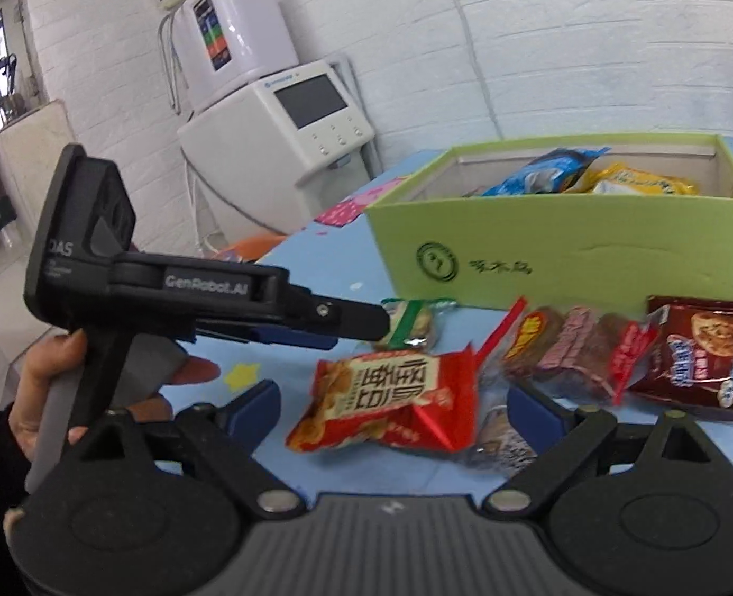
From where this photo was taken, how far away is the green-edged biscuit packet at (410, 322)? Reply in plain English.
Close to 279 mm.
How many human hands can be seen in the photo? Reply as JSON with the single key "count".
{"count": 1}
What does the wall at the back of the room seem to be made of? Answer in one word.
Brick
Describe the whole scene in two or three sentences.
Several packaged snacks lie on a light blue tabletop in front of an open green box that holds more packets. On the left, a hand grips a black gripper device labelled GenRobot.AI, and the jaws of another gripper show along the bottom edge. White equipment, one piece with a dark screen, stands in the background against a white wall.
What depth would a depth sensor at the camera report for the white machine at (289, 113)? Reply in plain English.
It's 701 mm away.
